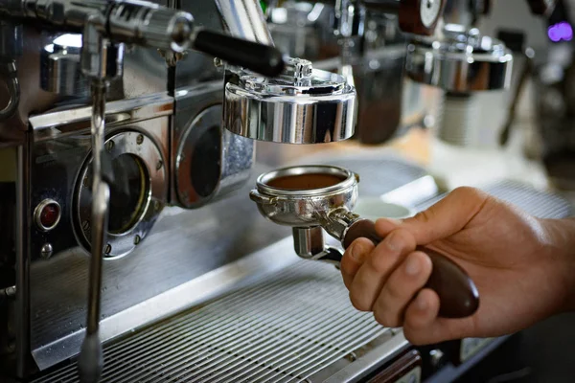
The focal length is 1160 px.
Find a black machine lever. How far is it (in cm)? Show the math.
Pixel: (241, 53)
Opposite edges: (195, 37), (285, 66)
Size in the image = √((285 - 195)² + (66 - 37)²) = 95 px
True size ≈ 5.8 cm
Depth = focal length · true size / size in the image = 1160 · 5.8 / 95 = 70.8 cm
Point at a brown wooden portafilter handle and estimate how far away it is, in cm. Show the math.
Pixel: (439, 279)
Opposite edges: (353, 223), (478, 305)
Size in the image = √((478 - 353)² + (305 - 223)²) = 149 px
True size ≈ 10.1 cm
Depth = focal length · true size / size in the image = 1160 · 10.1 / 149 = 78.6 cm
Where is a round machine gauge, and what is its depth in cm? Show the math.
Pixel: (125, 192)
Opposite edges: (104, 256), (144, 134)
Size in the image = √((144 - 104)² + (256 - 134)²) = 128 px
True size ≈ 10.5 cm
Depth = focal length · true size / size in the image = 1160 · 10.5 / 128 = 95.2 cm
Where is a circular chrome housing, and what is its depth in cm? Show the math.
Pixel: (291, 106)
Opposite edges: (224, 105), (355, 106)
Size in the image = √((355 - 224)² + (106 - 105)²) = 131 px
True size ≈ 9.5 cm
Depth = focal length · true size / size in the image = 1160 · 9.5 / 131 = 84.1 cm
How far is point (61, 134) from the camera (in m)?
0.867
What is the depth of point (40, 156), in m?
0.859
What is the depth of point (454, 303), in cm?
77.1
